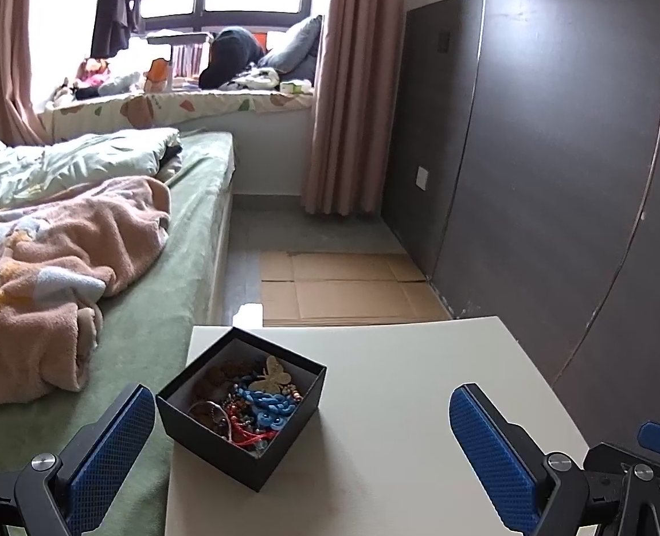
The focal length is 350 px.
The point at column 96, row 199 — depth (cm)? Return JSON.
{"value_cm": 50.2}
What's the distance from my viewpoint to the point at column 309, row 484 (cm)? Return JSON.
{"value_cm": 26.1}
What distance is the point at column 511, row 358 from the camera at (cm)? Return JSON.
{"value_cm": 42.4}
Is the point at column 372, row 67 or is the point at column 389, row 310 the farther one from the camera? Return JSON.
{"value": "point at column 372, row 67"}
In terms of depth, which comes first from the camera: the point at column 304, row 149 or the point at column 12, row 427? Return JSON.
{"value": "point at column 12, row 427"}
Measure how far the point at column 389, row 310 and the point at column 12, row 427 are from each other. I need it in cm. Return JSON.
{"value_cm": 116.5}
